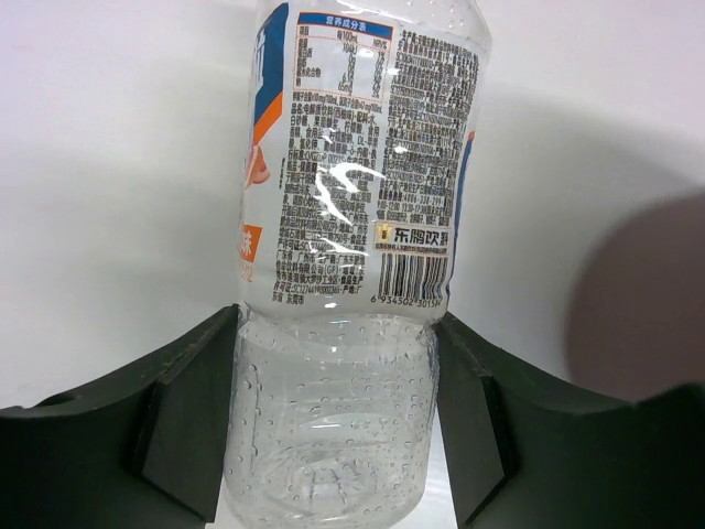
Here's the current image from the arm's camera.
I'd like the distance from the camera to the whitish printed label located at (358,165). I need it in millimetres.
109 millimetres
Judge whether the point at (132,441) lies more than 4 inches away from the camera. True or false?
False
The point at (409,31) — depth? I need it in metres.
0.106 metres
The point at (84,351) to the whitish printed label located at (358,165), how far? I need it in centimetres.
20.2 centimetres
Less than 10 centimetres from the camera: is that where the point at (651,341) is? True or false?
False
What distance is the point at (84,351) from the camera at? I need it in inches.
9.0 inches
